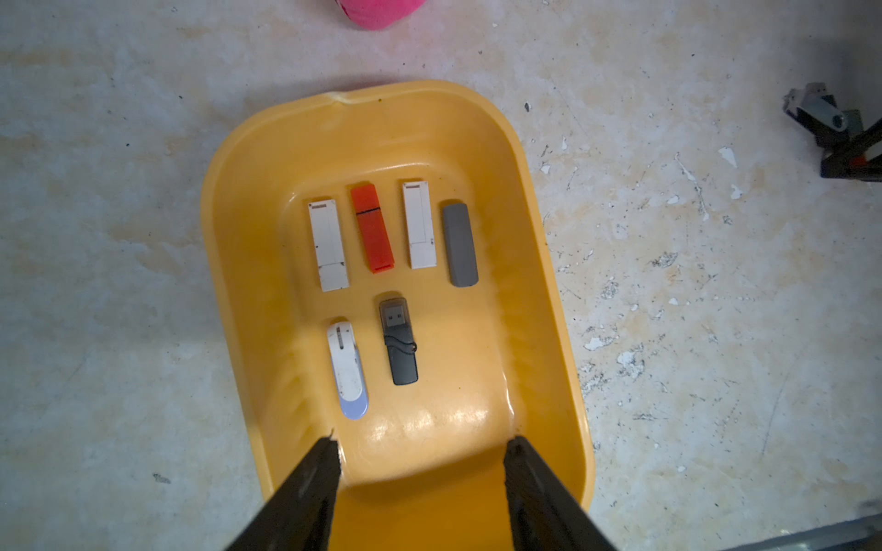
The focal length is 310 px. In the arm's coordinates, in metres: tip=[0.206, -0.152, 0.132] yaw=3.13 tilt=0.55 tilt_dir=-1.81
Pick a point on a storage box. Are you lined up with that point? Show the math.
Storage box: pixel (430, 123)
Going straight down, the gripper lands at: (406, 369)
Gap right in the image ~ 0.011 m
Gap up in the image ~ 0.140 m
Image right, in the arm's axes = (cos(yaw), sin(yaw)) = (cos(3.13), sin(3.13)) = (-1.000, 0.012)
Image up, in the arm's axes = (-sin(yaw), cos(yaw)) = (-0.012, -1.000)
Move = gap right * image right + gap up * image up = 0.011 * (-1.000, 0.012) + 0.140 * (-0.012, -1.000) = (-0.013, -0.140) m
Target = tip + move = (0.206, -0.152) + (-0.013, -0.140) = (0.193, -0.292) m
Distance to move = sqrt((-0.013)**2 + (-0.140)**2) = 0.141 m
Lined up (within 0.02 m)? 0.141 >= 0.02, so no
